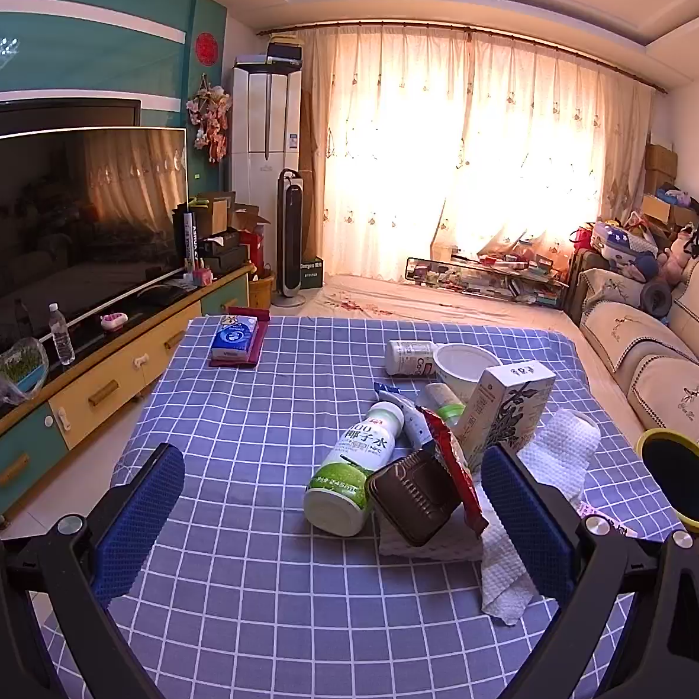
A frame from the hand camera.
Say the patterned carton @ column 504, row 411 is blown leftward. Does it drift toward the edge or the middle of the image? the middle
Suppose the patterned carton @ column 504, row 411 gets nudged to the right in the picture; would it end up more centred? no
